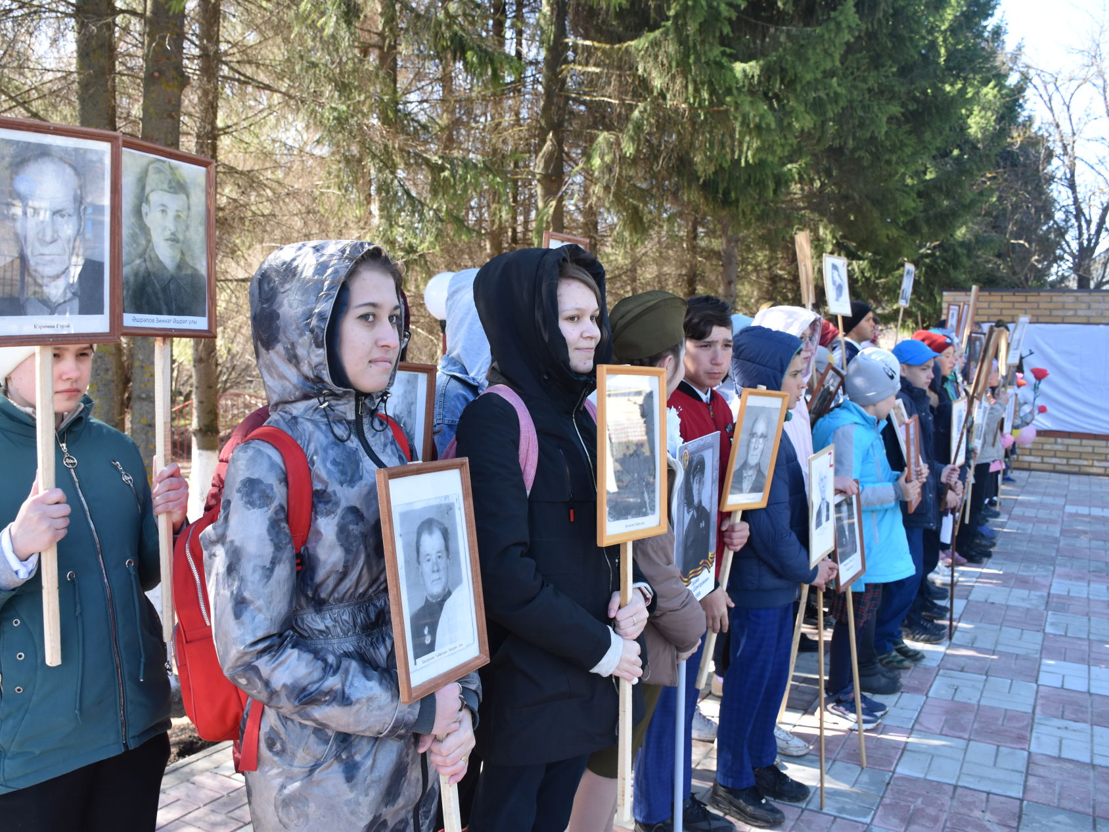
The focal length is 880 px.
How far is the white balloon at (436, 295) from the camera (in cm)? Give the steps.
Endpoints: (446, 271), (437, 320)
Physical span ≈ 24.8 cm
Span in the image = √((446 - 437)² + (320 - 271)²) = 50 px
Distance from the camera = focal length × physical span / span in the image = 880 × 24.8 / 50 = 436.5 cm
